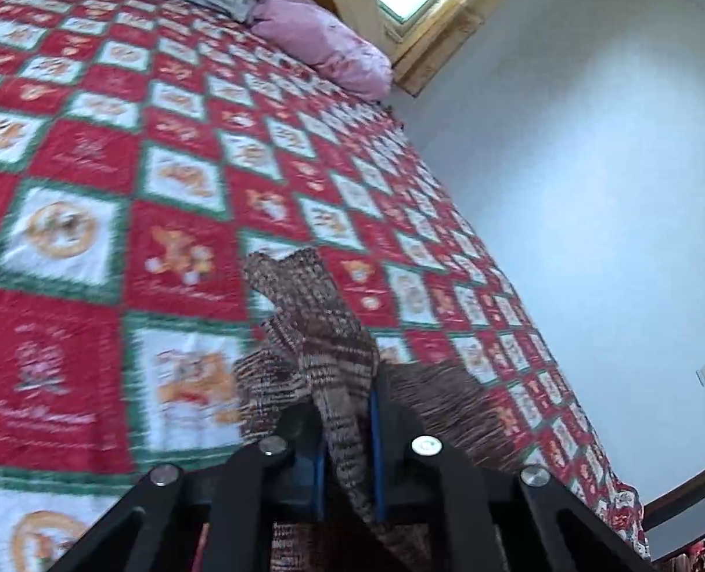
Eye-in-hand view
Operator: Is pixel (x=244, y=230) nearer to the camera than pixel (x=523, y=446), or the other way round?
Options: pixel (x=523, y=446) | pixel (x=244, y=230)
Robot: pixel (x=244, y=230)
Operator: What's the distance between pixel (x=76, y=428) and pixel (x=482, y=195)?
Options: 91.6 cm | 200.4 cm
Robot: 200.4 cm
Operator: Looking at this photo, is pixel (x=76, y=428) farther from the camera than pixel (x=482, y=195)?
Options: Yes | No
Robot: No
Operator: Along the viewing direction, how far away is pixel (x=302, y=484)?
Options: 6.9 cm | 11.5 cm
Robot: 6.9 cm
